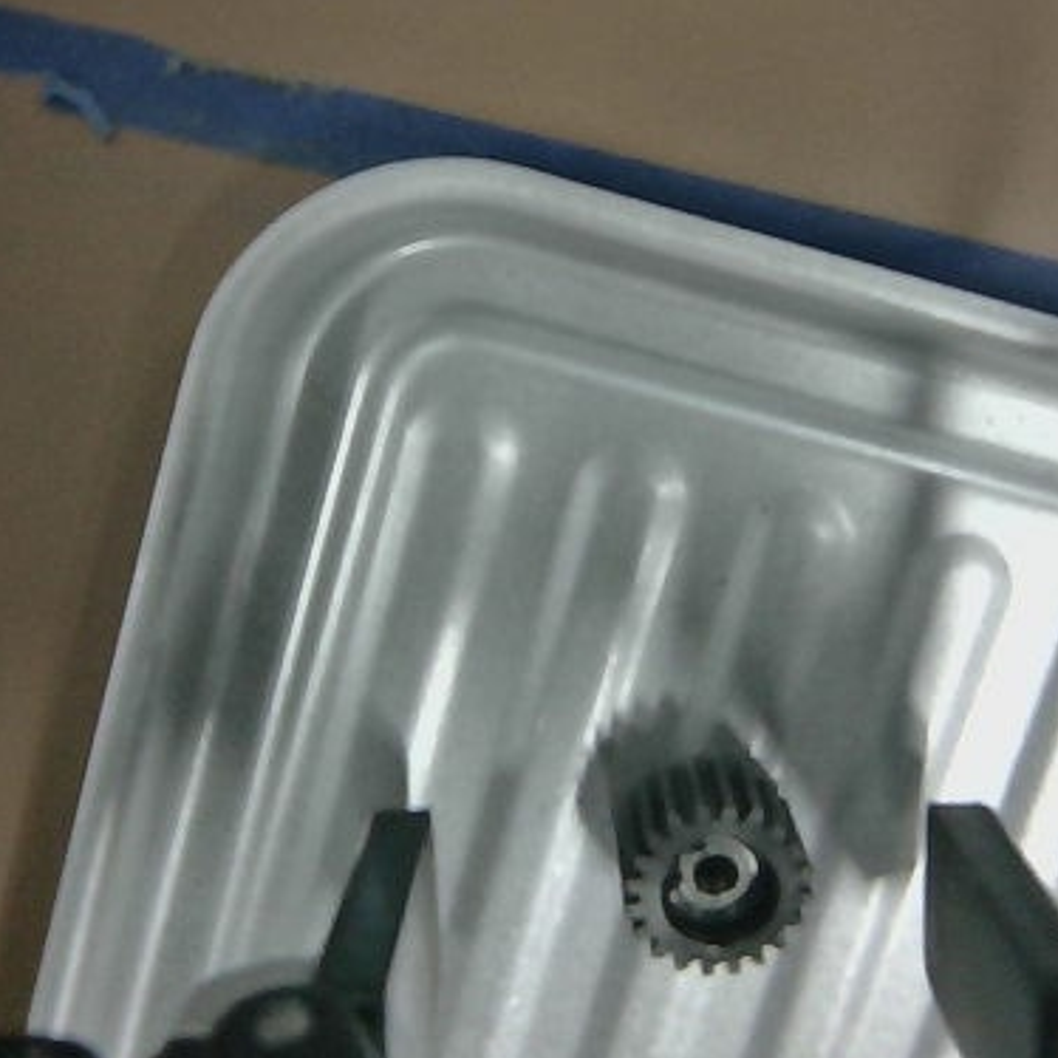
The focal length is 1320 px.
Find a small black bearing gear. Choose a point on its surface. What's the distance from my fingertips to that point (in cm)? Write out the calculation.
Where the fingertips would meet: pixel (676, 875), depth ≈ 16.0 cm
Small black bearing gear: pixel (717, 867), depth ≈ 14.8 cm
Forward = object depth - fingertip depth = 14.8 - 16.0 = -1.2 cm
Right of the fingertips ≈ 0.4 cm
Down from the fingertips ≈ -0.5 cm
Total distance = √(forward² + right² + down²) = √((-1.2)² + 0.4² + (-0.5)²) = 1.4 cm
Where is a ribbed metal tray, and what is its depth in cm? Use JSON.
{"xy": [547, 459], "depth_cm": 14.8}
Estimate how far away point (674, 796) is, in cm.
14.8
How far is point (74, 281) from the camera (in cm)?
14.7
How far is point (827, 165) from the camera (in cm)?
14.6
